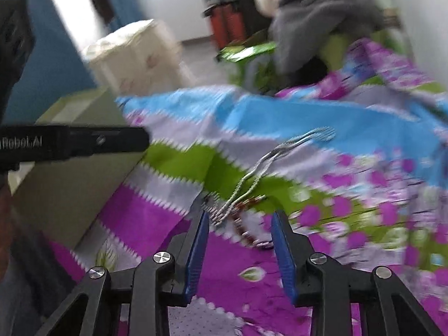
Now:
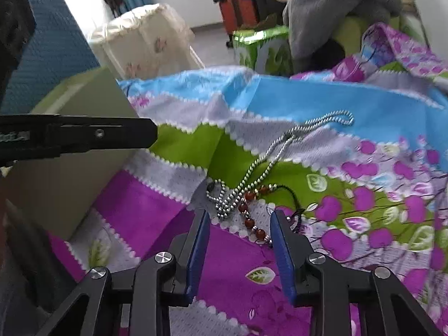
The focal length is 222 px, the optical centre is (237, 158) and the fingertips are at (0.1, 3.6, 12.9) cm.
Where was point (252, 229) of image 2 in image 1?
[243, 235]
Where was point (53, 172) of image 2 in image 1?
[59, 184]
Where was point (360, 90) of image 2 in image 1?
[339, 108]
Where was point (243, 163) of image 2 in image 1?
[234, 178]
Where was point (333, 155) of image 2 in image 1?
[315, 168]
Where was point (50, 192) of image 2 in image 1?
[58, 204]
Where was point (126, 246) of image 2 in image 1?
[130, 254]
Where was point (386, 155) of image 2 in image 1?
[363, 166]
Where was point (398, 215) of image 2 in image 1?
[373, 219]
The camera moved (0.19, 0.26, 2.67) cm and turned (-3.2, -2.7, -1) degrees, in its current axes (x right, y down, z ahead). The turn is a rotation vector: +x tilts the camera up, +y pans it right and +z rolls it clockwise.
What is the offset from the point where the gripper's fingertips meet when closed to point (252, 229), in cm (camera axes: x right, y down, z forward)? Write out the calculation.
Same point in image 1: (243, 235)
Lens distortion: small
Without the rotation = (243, 235) rotated by (3.2, 2.7, 1) degrees = (252, 222)
Shift in y = 222 − 229 = -7 px, too small to triangulate
Depth ≈ 16.5 cm
Right of the camera ≈ 1.2 cm
Down from the camera ≈ 5.5 cm
From the fingertips = (right, down, depth) − fingertips = (1.2, 5.5, 16.5) − (0.1, 3.6, 12.9) = (1.1, 1.9, 3.6) cm
Between the fingers? no
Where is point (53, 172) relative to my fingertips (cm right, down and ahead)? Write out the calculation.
Same point in image 1: (59, 184)
Lens distortion: too large to triangulate
Depth ≈ 16.6 cm
Right of the camera ≈ -18.4 cm
Down from the camera ≈ 1.3 cm
From the fingertips = (right, down, depth) − fingertips = (-18.4, 1.3, 16.6) − (0.1, 3.6, 12.9) = (-18.5, -2.3, 3.7) cm
Between the fingers? no
